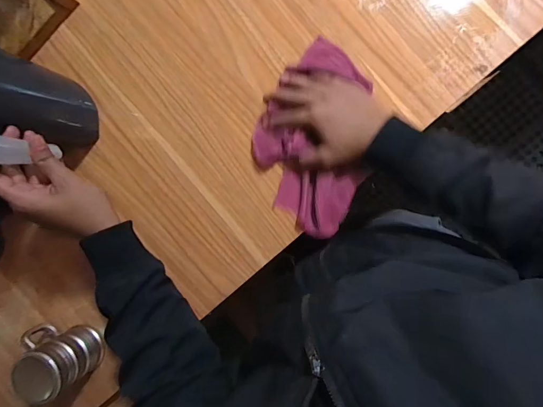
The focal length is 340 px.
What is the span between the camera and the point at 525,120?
4.107 ft

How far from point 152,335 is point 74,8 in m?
0.490

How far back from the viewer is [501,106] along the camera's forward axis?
1.251 meters

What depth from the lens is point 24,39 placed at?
0.541 m

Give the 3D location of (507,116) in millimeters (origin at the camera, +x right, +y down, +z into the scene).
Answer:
(938, -346, 1259)

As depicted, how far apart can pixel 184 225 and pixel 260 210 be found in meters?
0.119

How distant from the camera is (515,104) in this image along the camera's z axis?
1.248 metres

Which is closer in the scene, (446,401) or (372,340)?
(446,401)

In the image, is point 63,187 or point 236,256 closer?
point 63,187

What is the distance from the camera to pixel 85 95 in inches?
20.96

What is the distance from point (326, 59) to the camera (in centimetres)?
44.9

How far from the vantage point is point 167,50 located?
0.511m

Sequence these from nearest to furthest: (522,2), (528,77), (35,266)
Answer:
(522,2) → (35,266) → (528,77)

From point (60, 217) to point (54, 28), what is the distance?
333mm

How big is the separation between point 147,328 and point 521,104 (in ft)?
4.953

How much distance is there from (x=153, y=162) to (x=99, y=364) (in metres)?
0.333

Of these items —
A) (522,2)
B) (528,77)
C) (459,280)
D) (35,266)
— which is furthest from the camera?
(528,77)

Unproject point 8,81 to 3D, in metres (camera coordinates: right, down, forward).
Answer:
(-0.303, -0.141, 0.414)

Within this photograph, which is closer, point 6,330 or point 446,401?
point 446,401

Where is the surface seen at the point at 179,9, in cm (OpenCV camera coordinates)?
(-13.4, -28.6, 50.3)

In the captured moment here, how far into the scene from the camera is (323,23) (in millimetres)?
455

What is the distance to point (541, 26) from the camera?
0.391 metres

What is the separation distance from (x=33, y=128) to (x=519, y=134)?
60.37 inches
